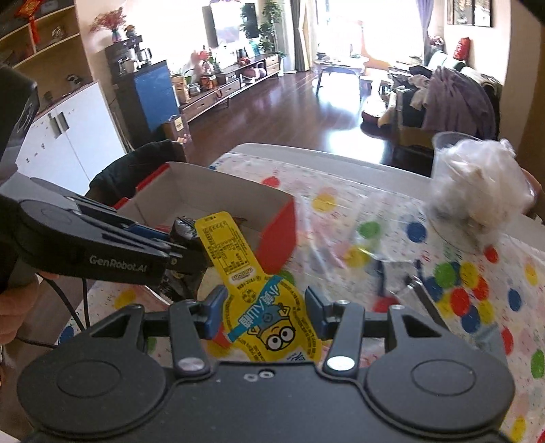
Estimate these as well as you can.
**Question:** Does pixel (275,59) appear deeper in the image than the yellow packet at (262,300)? True or false?
**Answer:** true

**Question:** How far is it from the yellow packet at (262,300) over to pixel (470,300), in inches?
**Answer:** 14.9

**Question:** distance from camera to pixel (189,22), in inches?
**Answer:** 84.7

**Question:** i need the depth for pixel (255,189)
I need it in inches.
**Answer:** 15.2

**Question:** How far is pixel (143,107) from me, looking through this camera, in inches?
**Answer:** 71.6

